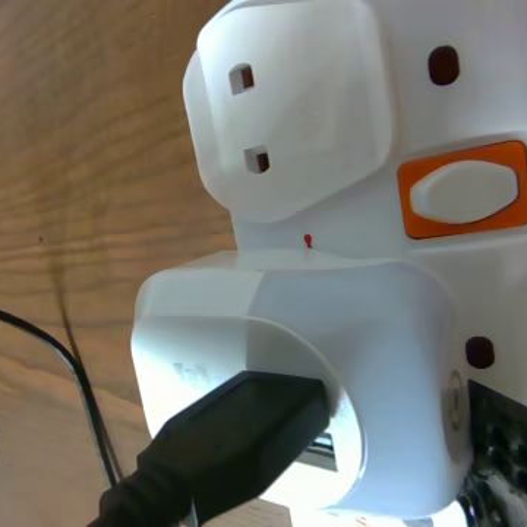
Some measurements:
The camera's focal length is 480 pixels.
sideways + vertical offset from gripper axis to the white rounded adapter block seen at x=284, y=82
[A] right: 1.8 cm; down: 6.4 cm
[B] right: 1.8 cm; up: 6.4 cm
[B]

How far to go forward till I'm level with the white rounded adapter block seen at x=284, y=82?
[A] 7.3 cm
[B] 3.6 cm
[B]

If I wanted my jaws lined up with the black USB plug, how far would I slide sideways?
right: 0.4 cm

